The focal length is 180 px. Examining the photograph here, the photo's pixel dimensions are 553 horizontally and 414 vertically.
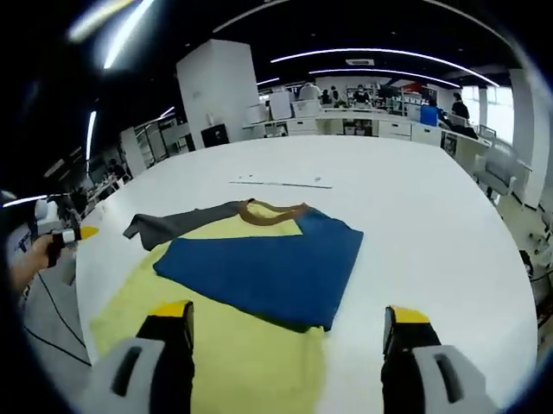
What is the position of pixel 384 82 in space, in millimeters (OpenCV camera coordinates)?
(3252, -4593, 3986)

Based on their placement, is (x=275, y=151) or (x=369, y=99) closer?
(x=275, y=151)

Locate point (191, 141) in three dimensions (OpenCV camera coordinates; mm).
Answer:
(-1830, -1564, 2960)

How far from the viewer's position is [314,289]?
184 mm

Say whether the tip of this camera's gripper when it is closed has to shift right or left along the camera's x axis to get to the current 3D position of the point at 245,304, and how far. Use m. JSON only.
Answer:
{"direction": "left", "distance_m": 0.055}

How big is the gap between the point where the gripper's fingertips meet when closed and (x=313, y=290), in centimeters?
6.0

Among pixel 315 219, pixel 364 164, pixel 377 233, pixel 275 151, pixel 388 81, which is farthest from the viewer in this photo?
pixel 388 81

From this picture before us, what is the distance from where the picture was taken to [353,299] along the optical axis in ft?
0.57

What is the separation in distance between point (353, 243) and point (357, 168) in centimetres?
29.8

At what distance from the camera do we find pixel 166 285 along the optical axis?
22.3 cm

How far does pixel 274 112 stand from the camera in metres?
2.17

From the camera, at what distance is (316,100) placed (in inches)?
80.10

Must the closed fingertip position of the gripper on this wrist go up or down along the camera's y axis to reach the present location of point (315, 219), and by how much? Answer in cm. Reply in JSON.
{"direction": "up", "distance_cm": 5.9}

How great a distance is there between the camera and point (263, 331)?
0.16 meters

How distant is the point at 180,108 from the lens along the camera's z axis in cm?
250.9

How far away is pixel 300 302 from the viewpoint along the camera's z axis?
172 mm

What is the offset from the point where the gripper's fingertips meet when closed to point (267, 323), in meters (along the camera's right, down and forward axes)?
(-0.030, 0.048, 0.038)

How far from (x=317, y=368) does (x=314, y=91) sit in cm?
478.8

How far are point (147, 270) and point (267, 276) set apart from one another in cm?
23.0

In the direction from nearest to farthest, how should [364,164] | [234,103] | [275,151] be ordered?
[364,164] < [275,151] < [234,103]

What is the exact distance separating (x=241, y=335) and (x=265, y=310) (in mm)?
38

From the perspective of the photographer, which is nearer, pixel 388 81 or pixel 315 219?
pixel 315 219

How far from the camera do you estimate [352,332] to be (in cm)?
14.5

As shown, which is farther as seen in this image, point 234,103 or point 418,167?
point 234,103

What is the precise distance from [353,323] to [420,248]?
147mm

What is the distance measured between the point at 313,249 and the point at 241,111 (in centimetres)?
318.3

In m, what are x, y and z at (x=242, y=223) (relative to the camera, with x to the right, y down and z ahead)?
(-0.076, 0.003, 0.316)
